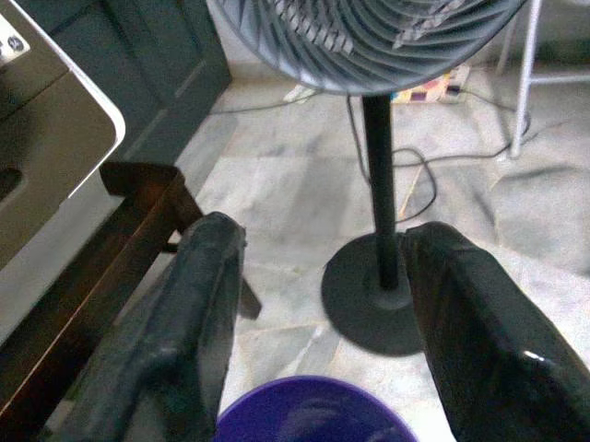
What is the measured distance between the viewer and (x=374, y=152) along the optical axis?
1.726ft

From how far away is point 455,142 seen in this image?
1016mm

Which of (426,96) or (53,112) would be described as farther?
(426,96)

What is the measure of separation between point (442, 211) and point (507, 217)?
138mm

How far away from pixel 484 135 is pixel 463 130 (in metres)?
0.058

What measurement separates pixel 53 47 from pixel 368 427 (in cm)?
53.1

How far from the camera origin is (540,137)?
3.139 feet

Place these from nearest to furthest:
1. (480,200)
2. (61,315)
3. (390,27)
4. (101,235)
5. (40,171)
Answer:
(390,27)
(40,171)
(61,315)
(101,235)
(480,200)

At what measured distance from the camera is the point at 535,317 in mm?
61

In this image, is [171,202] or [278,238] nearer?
[171,202]

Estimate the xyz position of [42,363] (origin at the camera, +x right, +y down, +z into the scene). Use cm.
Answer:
(-25.2, 14.6, 37.9)

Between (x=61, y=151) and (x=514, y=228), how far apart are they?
33.35 inches

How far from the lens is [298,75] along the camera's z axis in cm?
32.8

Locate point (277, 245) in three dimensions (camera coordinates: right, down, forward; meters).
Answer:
(-0.041, 0.069, 0.946)

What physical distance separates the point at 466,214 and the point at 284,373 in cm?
53.8

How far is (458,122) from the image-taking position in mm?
1062

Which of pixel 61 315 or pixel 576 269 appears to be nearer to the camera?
pixel 61 315

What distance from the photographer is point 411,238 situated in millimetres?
94

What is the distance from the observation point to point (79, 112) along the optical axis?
14.89 inches

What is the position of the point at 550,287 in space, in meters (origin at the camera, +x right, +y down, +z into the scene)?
(0.499, 0.136, 0.733)

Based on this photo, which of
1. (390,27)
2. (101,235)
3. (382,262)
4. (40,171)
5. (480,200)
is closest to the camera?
(390,27)

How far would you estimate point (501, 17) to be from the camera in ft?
0.866

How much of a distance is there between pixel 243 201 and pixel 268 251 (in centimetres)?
20.4
